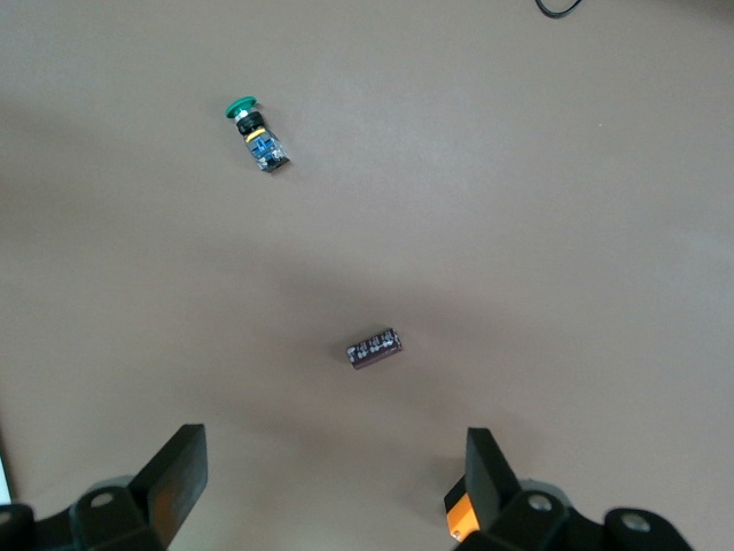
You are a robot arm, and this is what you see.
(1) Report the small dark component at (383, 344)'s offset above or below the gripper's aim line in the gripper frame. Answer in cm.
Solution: The up/down offset of the small dark component at (383, 344) from the tool axis, in the gripper's own frame, is 6.2 cm down.
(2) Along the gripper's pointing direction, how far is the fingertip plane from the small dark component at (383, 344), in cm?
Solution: Measured along the approach axis, the fingertips are short of the small dark component at (383, 344) by 35.8 cm.
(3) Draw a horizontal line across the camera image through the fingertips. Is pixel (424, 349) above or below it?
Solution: Pixel (424, 349) appears above the fingertips in the camera image.
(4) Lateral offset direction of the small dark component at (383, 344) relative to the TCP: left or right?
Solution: To bring the tool in line with the small dark component at (383, 344), nudge it right.
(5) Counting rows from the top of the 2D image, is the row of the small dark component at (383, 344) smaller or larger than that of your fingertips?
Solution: The row number is smaller for the small dark component at (383, 344).
